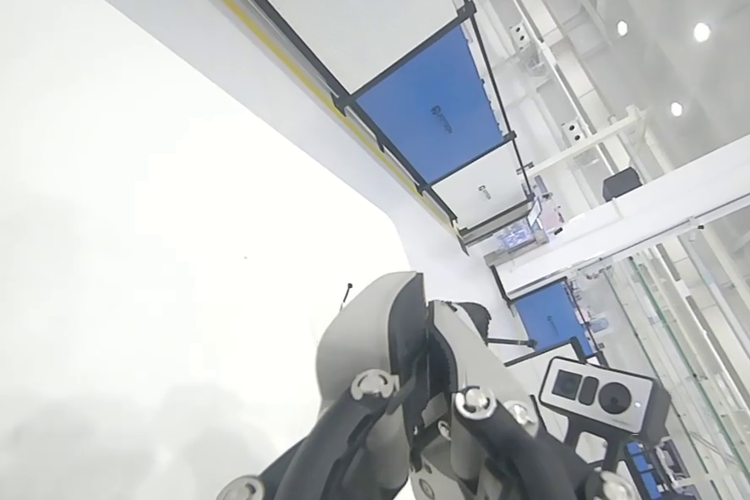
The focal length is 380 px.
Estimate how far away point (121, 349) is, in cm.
21.7
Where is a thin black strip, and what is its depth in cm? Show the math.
Pixel: (468, 10)
Opposite edges: (358, 97), (474, 4)
Size in the image = √((474 - 358)² + (97 - 4)²) = 149 px
True size ≈ 76.8 cm
Depth = focal length · true size / size in the image = 380 · 76.8 / 149 = 195.9 cm
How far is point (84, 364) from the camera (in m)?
0.20
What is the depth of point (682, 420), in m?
4.67
